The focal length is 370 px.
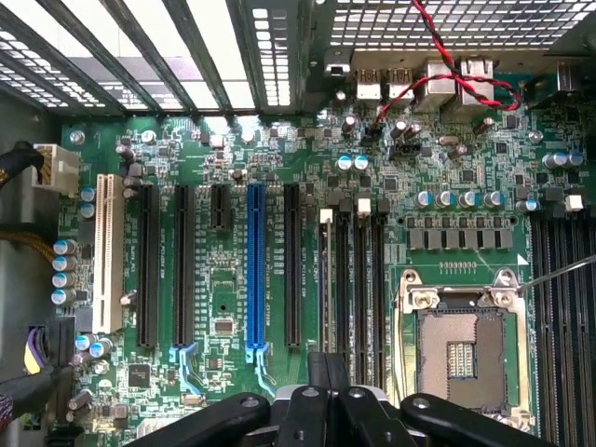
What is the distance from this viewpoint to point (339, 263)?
21.0cm

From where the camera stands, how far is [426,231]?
0.687 feet

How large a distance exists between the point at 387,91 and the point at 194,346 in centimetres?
17.9

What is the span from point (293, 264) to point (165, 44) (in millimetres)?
121

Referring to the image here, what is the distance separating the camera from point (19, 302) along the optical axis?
18.8 centimetres

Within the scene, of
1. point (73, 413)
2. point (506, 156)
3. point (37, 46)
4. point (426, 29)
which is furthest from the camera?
point (506, 156)

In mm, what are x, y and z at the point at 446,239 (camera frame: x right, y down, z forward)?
(85, 7, 207)

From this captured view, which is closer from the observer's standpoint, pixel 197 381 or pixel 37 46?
pixel 37 46

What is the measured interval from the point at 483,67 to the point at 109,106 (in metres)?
0.202

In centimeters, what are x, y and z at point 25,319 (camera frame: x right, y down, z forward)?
(-14.4, 4.9, 19.2)

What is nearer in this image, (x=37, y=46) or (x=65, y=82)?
(x=37, y=46)

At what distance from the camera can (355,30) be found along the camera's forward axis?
167 mm

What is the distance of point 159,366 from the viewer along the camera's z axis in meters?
0.206

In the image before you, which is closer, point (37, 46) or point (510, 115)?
point (37, 46)

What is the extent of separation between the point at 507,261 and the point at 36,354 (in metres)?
0.252

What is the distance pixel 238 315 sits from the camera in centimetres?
20.8

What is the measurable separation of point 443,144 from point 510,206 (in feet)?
0.176

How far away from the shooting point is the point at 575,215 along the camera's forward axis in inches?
7.84

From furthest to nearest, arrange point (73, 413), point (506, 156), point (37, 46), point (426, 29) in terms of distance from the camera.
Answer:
point (506, 156), point (73, 413), point (426, 29), point (37, 46)

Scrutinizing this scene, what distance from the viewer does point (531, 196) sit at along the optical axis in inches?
8.43

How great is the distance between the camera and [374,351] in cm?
20.5

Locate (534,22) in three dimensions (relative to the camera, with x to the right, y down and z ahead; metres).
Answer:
(0.106, -0.092, 0.162)

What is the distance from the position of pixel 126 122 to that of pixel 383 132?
152 mm
